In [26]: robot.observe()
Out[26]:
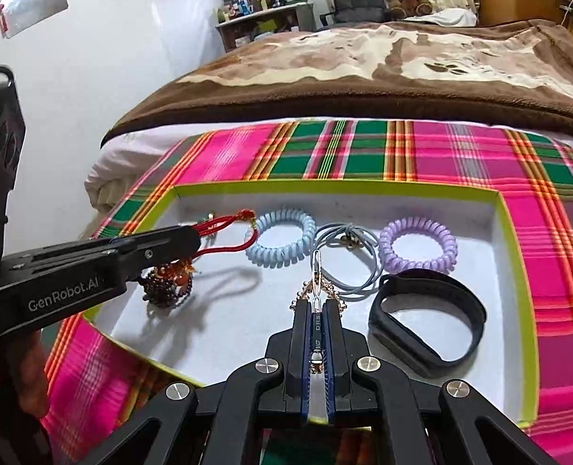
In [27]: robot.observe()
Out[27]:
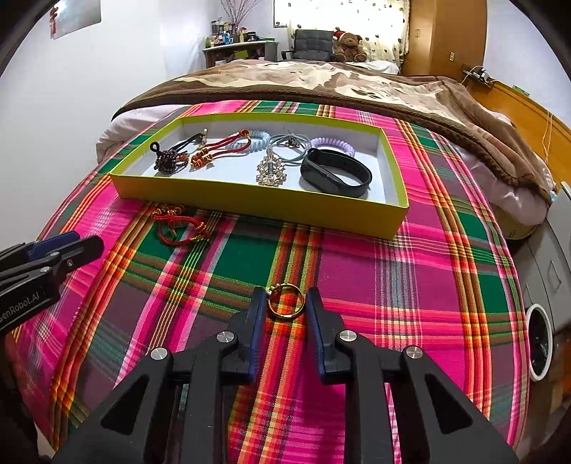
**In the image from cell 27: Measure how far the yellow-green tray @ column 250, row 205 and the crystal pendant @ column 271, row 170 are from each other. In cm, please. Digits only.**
6.0

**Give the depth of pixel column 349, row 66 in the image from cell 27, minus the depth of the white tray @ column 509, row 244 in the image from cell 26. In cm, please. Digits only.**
111.0

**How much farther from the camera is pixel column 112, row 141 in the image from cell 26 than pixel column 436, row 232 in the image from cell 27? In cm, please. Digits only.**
48.0

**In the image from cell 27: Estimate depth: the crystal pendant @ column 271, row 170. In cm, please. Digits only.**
20.3

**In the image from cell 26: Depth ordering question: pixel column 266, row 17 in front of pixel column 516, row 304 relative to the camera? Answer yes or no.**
No

